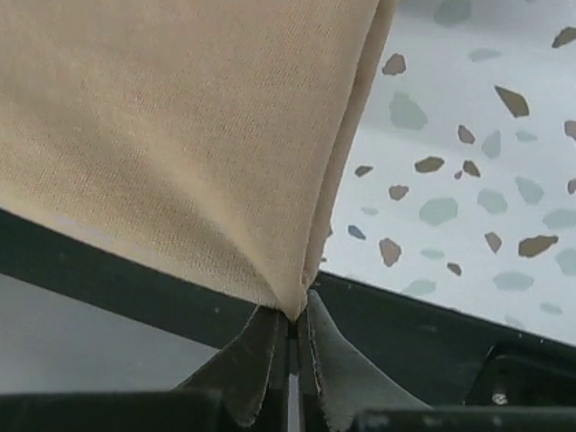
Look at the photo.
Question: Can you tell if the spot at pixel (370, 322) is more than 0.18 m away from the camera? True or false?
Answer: true

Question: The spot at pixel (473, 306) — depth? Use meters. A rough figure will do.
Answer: around 0.30 m

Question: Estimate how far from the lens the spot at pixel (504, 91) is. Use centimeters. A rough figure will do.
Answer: around 22 cm

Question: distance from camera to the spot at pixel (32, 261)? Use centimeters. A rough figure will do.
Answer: around 42 cm

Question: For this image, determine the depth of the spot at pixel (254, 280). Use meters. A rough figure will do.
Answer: around 0.13 m

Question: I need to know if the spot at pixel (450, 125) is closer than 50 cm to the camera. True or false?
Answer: true

